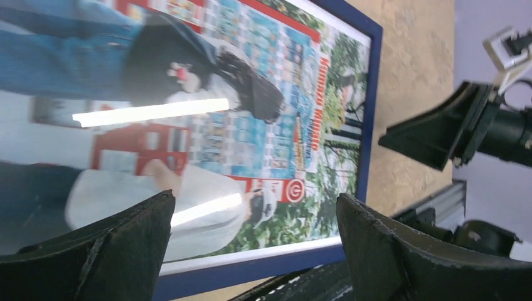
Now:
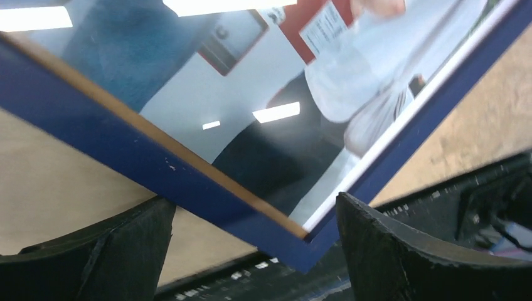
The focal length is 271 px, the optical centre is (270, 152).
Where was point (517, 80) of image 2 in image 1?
[391, 167]
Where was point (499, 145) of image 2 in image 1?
[393, 204]
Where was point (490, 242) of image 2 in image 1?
hidden
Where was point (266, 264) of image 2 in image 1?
[276, 290]
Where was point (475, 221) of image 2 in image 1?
hidden
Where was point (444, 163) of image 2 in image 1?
hidden
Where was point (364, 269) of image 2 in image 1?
on the gripper
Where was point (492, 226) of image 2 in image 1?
hidden
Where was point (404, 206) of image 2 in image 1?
hidden
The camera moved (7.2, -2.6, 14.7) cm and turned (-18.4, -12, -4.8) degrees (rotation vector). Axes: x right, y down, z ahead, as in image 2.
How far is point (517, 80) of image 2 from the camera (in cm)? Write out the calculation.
Match in image 1: (391, 167)
Lens distortion: small
Without the rotation = (391, 167) rotated by (18.4, 12, 4.8) degrees = (475, 89)
Parallax in x = 475 - 517 = -42 px
Pixels from centre = 475 - 270 = 205 px
Depth = (focal length * move right - pixels from centre * move ahead) / parallax = (271 * 7.2 - 205 * 14.7) / (-42) = (1951.2 - 3013.5) / (-42) = -1062.3 / (-42) = 25.3 cm
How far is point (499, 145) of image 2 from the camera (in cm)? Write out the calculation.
Match in image 1: (393, 204)
Lens distortion: small
Without the rotation = (393, 204) rotated by (18.4, 12, 4.8) degrees = (465, 131)
Parallax in x = 465 - 499 = -34 px
Pixels from centre = 465 - 270 = 195 px
Depth = (focal length * move right - pixels from centre * move ahead) / parallax = (271 * 7.2 - 195 * 14.7) / (-34) = (1951.2 - 2866.5) / (-34) = -915.3 / (-34) = 26.9 cm
